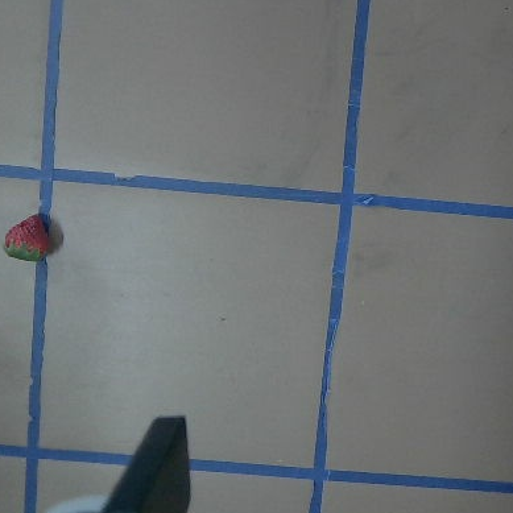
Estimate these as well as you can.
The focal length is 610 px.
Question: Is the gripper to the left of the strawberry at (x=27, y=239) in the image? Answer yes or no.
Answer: No

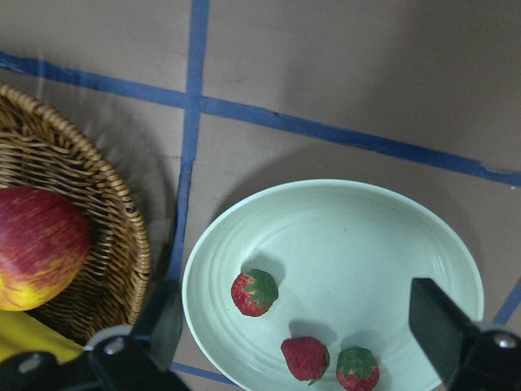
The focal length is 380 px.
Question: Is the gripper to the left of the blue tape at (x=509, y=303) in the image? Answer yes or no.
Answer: Yes

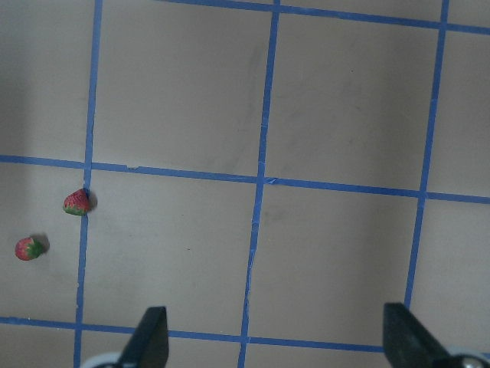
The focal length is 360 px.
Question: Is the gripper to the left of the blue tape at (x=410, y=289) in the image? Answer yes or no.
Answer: Yes

